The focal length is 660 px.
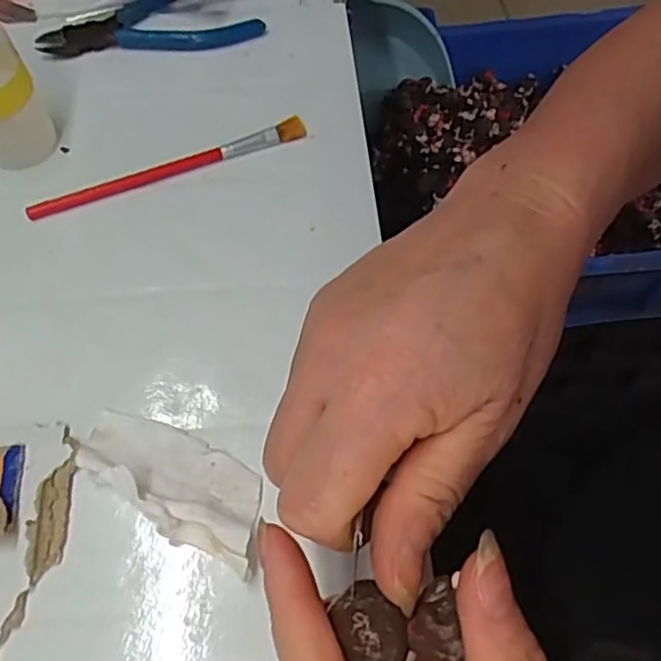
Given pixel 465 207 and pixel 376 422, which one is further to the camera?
pixel 465 207

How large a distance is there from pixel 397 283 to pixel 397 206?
56.2 centimetres

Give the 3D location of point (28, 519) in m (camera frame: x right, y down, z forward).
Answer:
(-0.113, 0.071, 0.249)

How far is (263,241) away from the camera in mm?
319

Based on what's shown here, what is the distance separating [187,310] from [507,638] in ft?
0.622

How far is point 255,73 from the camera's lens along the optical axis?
36.8 centimetres

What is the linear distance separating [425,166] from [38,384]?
56.5 cm

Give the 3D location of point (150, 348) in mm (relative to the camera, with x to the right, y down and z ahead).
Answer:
(-79, 8, 288)

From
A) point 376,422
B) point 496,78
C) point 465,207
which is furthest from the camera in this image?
point 496,78

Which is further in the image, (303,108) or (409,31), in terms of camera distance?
(409,31)

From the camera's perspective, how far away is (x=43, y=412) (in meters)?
0.272

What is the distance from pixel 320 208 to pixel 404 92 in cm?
52.3

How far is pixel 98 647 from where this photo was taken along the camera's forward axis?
0.770 feet

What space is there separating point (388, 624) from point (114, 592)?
11.5cm

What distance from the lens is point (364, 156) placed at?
1.114 ft

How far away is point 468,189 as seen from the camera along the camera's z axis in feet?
0.743

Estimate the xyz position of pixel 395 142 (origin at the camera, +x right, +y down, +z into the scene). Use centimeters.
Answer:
(7.5, -21.8, 76.3)

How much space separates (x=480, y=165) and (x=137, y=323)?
0.530ft

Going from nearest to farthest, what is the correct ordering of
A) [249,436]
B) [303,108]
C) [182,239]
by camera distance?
1. [249,436]
2. [182,239]
3. [303,108]

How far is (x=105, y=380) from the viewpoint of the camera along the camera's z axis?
280mm

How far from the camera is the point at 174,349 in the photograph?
289 millimetres

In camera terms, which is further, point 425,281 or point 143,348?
point 143,348

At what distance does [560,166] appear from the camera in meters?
0.221
